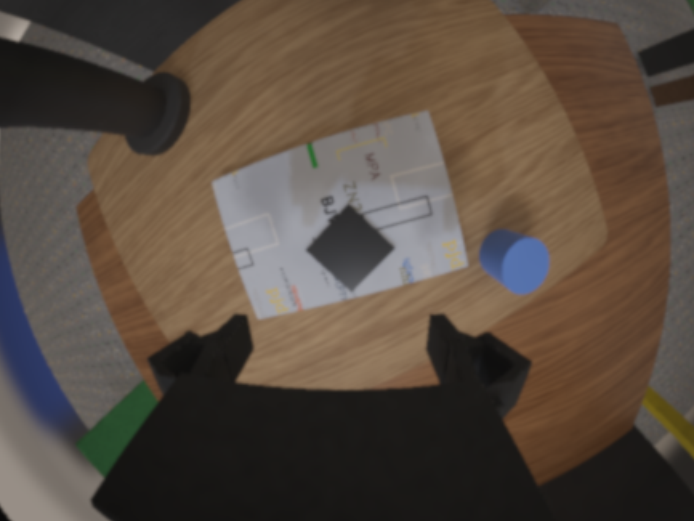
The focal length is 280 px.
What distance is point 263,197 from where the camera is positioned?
214mm

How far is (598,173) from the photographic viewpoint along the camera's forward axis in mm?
192

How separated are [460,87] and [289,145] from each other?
0.159 meters

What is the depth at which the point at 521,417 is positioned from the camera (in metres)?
0.270

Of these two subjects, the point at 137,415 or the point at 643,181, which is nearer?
the point at 643,181

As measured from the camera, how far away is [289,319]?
25.7 centimetres

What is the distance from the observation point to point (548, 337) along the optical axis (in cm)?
24.0

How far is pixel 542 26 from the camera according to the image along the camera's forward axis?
15.9cm

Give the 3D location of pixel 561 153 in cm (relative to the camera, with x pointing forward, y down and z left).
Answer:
(19.3, -10.1, -20.6)

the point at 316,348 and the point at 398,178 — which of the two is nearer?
the point at 398,178

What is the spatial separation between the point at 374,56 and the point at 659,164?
38.7 centimetres

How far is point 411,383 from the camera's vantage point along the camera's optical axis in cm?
26.5

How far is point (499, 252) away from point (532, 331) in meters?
0.126

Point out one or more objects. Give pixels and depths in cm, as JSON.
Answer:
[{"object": "tile", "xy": [350, 247], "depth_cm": 21.3}, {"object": "book", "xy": [318, 189], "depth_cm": 20.8}, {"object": "cylinder", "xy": [515, 260], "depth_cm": 17.7}]

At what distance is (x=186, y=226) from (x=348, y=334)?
0.192 metres

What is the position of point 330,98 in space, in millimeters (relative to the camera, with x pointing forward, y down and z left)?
(205, -136, 15)

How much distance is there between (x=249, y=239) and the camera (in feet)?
0.732
